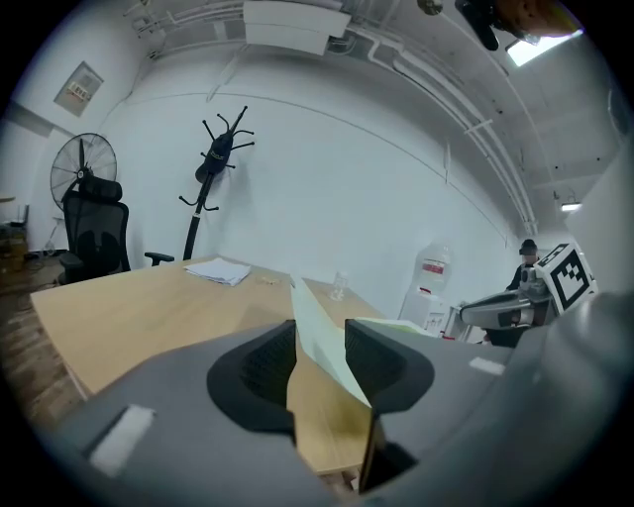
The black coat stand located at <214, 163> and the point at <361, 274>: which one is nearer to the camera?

black coat stand located at <214, 163>

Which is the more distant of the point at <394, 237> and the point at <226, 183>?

point at <394, 237>

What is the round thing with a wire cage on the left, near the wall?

A fan

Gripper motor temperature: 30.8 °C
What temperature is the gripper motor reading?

30.8 °C

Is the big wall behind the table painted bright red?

No, it's white.

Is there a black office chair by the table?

Yes, there is.

